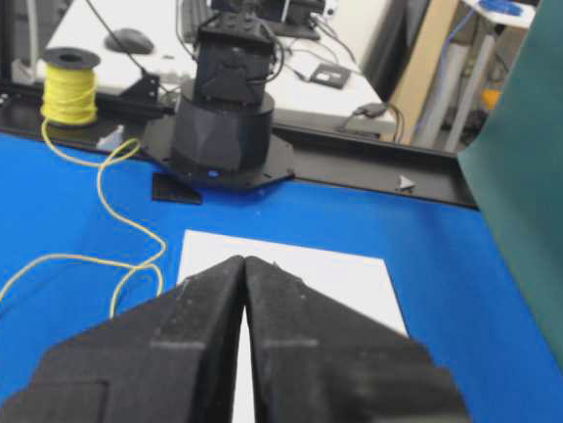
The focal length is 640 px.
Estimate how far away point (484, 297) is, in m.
0.623
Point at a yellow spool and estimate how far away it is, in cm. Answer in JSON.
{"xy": [71, 87], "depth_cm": 76.3}
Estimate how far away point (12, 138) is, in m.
0.733
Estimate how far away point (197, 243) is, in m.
0.608
